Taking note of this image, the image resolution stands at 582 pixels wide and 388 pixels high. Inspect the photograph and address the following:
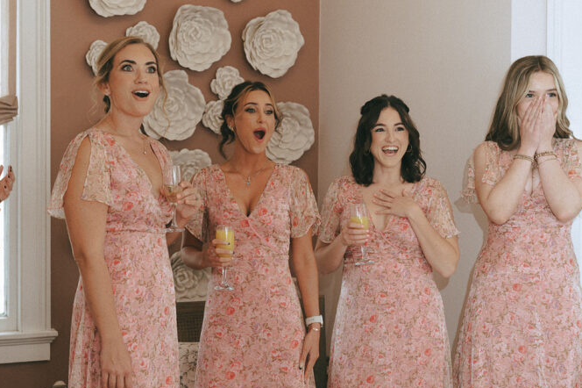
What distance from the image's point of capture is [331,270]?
3.05 metres

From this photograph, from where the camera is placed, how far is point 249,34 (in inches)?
182

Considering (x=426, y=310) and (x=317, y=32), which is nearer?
(x=426, y=310)

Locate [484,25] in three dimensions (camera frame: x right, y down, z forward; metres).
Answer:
(0.93, -0.82, 3.76)

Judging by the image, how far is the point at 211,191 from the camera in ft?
9.46

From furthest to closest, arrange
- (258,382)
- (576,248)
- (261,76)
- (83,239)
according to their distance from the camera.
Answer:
(261,76) > (576,248) > (258,382) > (83,239)

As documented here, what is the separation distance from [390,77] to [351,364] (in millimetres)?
2029

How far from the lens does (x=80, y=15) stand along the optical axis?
161 inches

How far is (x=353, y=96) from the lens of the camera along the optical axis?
467 centimetres

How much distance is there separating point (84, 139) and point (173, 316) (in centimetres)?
63

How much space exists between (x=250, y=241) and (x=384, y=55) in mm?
2020

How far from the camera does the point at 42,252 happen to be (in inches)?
157

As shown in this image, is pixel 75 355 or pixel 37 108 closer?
pixel 75 355

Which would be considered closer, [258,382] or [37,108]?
[258,382]

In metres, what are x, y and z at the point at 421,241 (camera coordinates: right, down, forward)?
(0.49, 0.18, 2.89)

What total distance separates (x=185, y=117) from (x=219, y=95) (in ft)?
0.87

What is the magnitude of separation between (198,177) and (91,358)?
0.97 meters

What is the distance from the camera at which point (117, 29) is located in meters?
4.22

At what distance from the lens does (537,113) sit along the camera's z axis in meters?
2.88

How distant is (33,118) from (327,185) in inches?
74.8

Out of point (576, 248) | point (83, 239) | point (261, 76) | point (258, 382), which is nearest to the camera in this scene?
point (83, 239)

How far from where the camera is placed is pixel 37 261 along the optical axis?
3986 millimetres

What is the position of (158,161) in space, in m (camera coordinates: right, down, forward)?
(-0.44, -0.11, 2.45)
